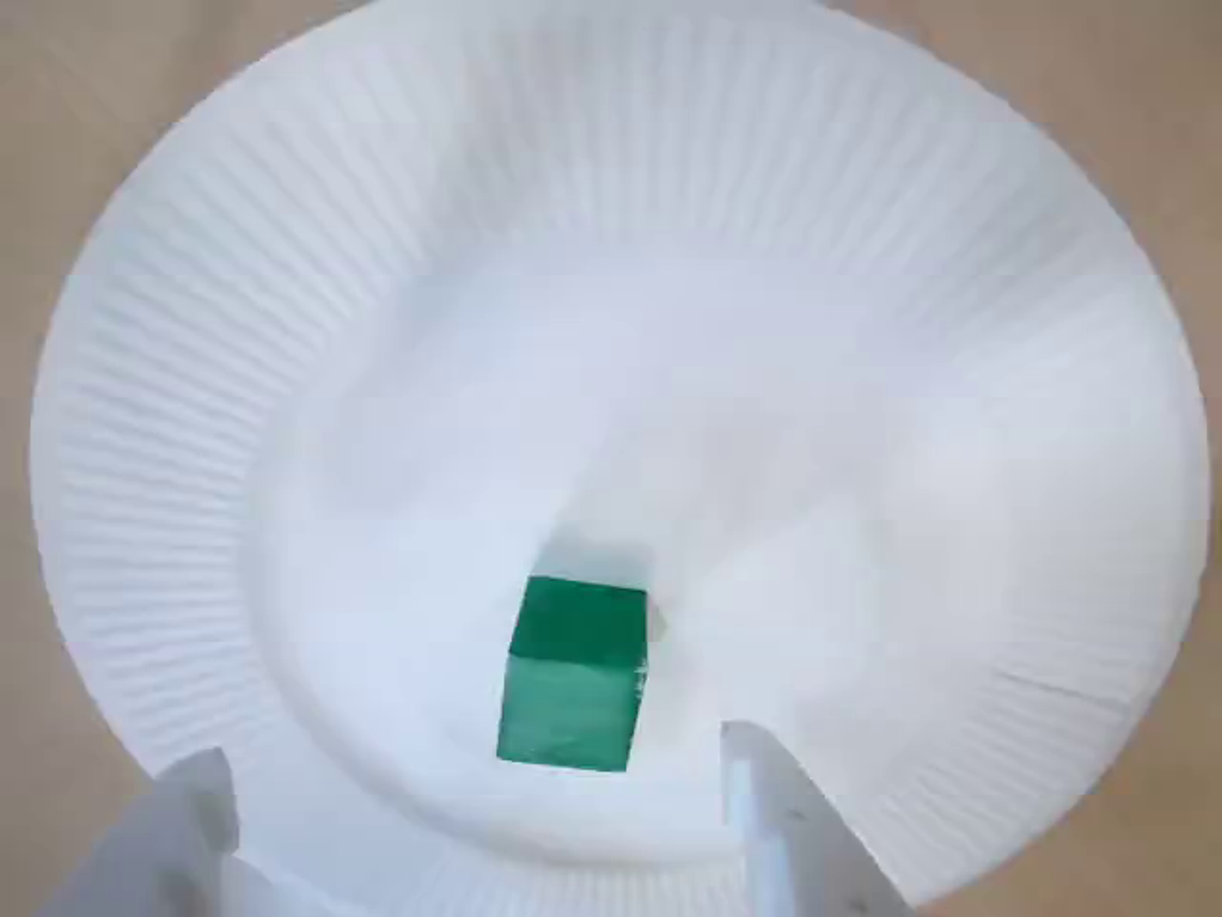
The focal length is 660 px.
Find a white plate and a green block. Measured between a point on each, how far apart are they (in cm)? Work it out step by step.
White plate: at (631, 249), depth ≈ 10.0 cm
Green block: at (575, 673), depth ≈ 10.6 cm
Offset across the image ≈ 6.6 cm
Depth offset = 10.6 − 10.0 = 0.6 cm
Total distance = √(offset across the image² + depth offset²) = √(6.6² + 0.6²) = 6.6 cm
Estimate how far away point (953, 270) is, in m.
0.102
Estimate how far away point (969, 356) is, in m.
0.108
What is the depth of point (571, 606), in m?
0.118
